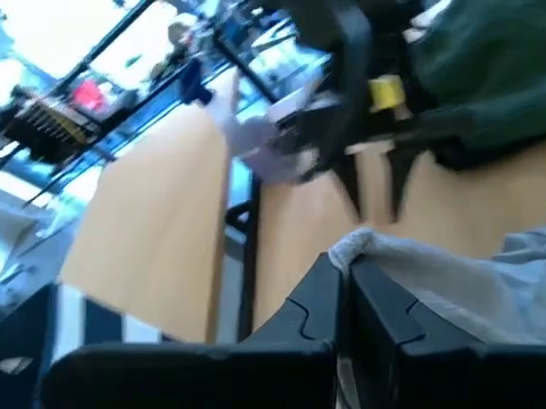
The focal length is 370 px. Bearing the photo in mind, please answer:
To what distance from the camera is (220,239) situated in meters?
0.783

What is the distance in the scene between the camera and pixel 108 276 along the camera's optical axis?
1.023 m

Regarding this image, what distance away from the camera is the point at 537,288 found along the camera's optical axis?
0.340 meters

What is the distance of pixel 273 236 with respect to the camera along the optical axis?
700mm

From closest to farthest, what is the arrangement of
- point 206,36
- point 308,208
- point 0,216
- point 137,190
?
point 308,208
point 137,190
point 206,36
point 0,216

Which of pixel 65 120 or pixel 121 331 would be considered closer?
pixel 121 331

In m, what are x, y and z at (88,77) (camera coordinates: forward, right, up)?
(2.896, -1.378, 0.951)

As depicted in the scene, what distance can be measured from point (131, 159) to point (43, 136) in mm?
1364

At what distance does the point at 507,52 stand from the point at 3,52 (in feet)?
12.360

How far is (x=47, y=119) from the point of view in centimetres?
234.2

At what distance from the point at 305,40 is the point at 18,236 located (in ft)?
15.578

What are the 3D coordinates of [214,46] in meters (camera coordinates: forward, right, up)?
(2.150, -0.330, 0.907)

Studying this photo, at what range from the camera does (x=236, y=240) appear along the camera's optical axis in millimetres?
758

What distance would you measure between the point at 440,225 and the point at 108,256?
36.53 inches

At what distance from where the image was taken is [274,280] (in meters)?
0.641

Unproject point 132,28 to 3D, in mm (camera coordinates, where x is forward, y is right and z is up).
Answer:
(2862, -1043, 1315)

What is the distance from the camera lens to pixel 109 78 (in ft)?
9.130

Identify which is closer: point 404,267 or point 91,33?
point 404,267

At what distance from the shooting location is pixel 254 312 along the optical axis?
632 mm

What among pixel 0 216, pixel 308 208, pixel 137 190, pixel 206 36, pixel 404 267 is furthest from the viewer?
pixel 0 216

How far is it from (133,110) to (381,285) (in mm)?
2363

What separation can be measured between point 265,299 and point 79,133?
2192 millimetres

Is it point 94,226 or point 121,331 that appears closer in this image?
point 121,331
